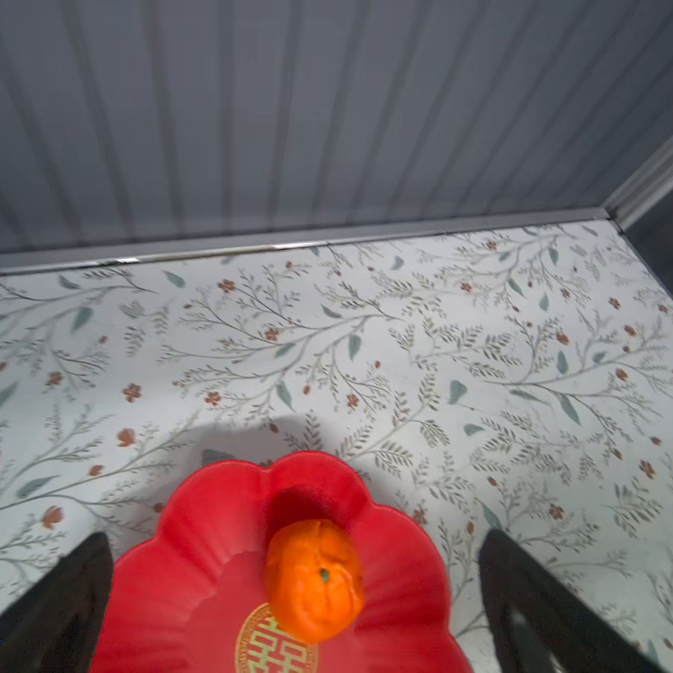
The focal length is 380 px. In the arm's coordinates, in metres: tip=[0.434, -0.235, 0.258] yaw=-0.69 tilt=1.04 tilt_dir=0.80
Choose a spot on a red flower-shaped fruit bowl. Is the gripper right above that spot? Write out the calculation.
Red flower-shaped fruit bowl: at (187, 618)
Spot straight below the gripper: (248, 584)
Gap right in the image ≈ -0.044 m
Gap up in the image ≈ -0.019 m
Image right, in the arm's axes = (cos(yaw), sin(yaw)) = (cos(-0.69), sin(-0.69)) = (0.771, -0.637)
Image up, in the arm's axes = (-sin(yaw), cos(yaw)) = (0.637, 0.771)
Move = gap right × image right + gap up × image up = -0.044 × (0.771, -0.637) + (-0.019) × (0.637, 0.771) = (-0.046, 0.013) m
New position = tip + move = (0.434, -0.235) + (-0.046, 0.013) = (0.388, -0.222) m
Length of the move = √((-0.046)² + 0.013²) = 0.048 m
Lined up (within 0.02 m)? 0.048 ≥ 0.02, so no
